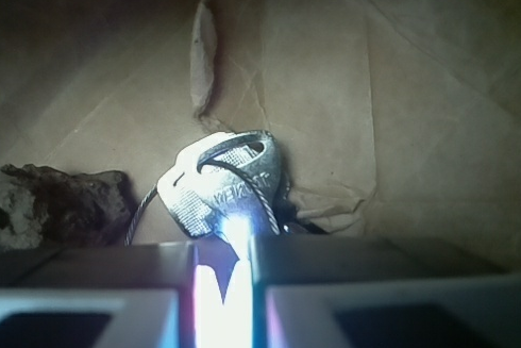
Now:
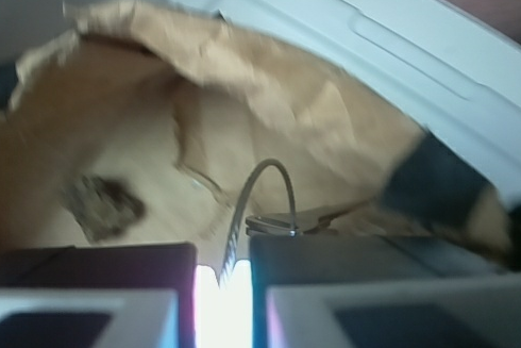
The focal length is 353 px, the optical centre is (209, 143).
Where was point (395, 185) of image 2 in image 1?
moved
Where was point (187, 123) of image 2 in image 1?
[232, 36]
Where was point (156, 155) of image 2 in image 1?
[165, 97]
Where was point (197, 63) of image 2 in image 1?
moved
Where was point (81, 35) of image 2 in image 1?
moved
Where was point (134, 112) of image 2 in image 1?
[136, 14]
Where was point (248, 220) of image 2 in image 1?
hidden
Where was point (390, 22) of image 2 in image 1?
out of view
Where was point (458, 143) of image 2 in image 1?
out of view
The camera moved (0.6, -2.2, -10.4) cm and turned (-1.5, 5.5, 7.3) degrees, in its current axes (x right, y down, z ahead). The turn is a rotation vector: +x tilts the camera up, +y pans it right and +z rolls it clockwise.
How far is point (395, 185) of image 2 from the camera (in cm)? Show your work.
Match in image 1: it moved, so can't triangulate
Depth by eye ≈ 8.4 cm
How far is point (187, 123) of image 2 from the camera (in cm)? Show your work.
Match in image 1: (232, 36)
Lens distortion: small
With the camera's turn undone = (232, 36) rotated by (1.5, -5.5, -7.3) degrees = (184, 26)
Disparity in y = 26 − 123 = -97 px
Pixels from centre = 26 − 143 = -117 px
Depth = (focal length × move down − pixels from centre × move ahead) / disparity = (353 × (-2.2) − (-117) × (-10.4)) / (-97) = (-776.6 − 1216.8) / (-97) = -1993.4 / (-97) = 20.6 cm
